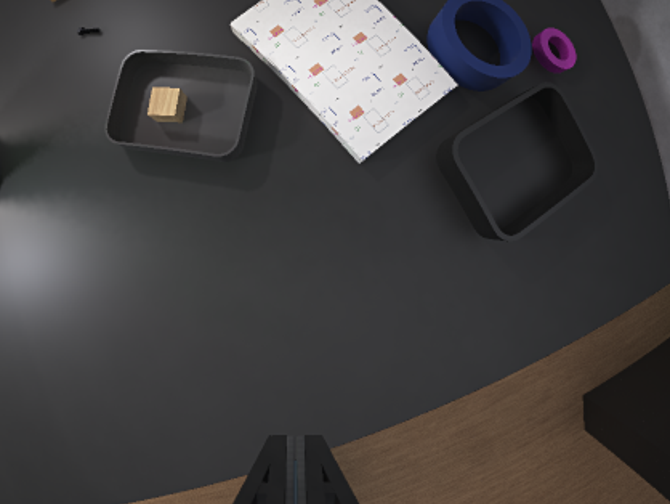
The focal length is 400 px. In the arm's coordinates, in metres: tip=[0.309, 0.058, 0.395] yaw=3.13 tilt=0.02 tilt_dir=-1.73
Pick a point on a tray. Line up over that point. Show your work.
Tray: pixel (204, 103)
Spot straight below the gripper: (294, 276)
Error right in the image ≈ -0.089 m
Error up in the image ≈ 0.176 m
Image right, in the arm's axes = (cos(yaw), sin(yaw)) = (cos(3.13), sin(3.13)) = (-1.000, 0.012)
Image up, in the arm's axes = (-sin(yaw), cos(yaw)) = (-0.012, -1.000)
Move = error right * image right + error up * image up = -0.089 * (-1.000, 0.012) + 0.176 * (-0.012, -1.000) = (0.087, -0.177) m
Target = tip + move = (0.309, 0.058) + (0.087, -0.177) = (0.396, -0.119) m
Distance to move = sqrt(0.087^2 + (-0.177)^2) = 0.197 m
Lined up already (within 0.02 m)? 0.197 >= 0.02, so no
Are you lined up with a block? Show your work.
Block: pixel (167, 105)
Spot straight below the gripper: (294, 276)
Error right in the image ≈ -0.118 m
Error up in the image ≈ 0.169 m
Image right, in the arm's axes = (cos(yaw), sin(yaw)) = (cos(3.13), sin(3.13)) = (-1.000, 0.012)
Image up, in the arm's axes = (-sin(yaw), cos(yaw)) = (-0.012, -1.000)
Move = error right * image right + error up * image up = -0.118 * (-1.000, 0.012) + 0.169 * (-0.012, -1.000) = (0.116, -0.170) m
Target = tip + move = (0.309, 0.058) + (0.116, -0.170) = (0.425, -0.112) m
Distance to move = sqrt(0.116^2 + (-0.170)^2) = 0.206 m
Lined up (within 0.02 m)? 0.206 >= 0.02, so no
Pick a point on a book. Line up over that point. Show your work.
Book: pixel (343, 56)
Spot straight below the gripper: (294, 276)
Error right in the image ≈ 0.048 m
Error up in the image ≈ 0.218 m
Image right, in the arm's axes = (cos(yaw), sin(yaw)) = (cos(3.13), sin(3.13)) = (-1.000, 0.012)
Image up, in the arm's axes = (-sin(yaw), cos(yaw)) = (-0.012, -1.000)
Move = error right * image right + error up * image up = 0.048 * (-1.000, 0.012) + 0.218 * (-0.012, -1.000) = (-0.051, -0.217) m
Target = tip + move = (0.309, 0.058) + (-0.051, -0.217) = (0.258, -0.159) m
Distance to move = sqrt((-0.051)^2 + (-0.217)^2) = 0.223 m
Lined up already (within 0.02 m)? 0.223 >= 0.02, so no
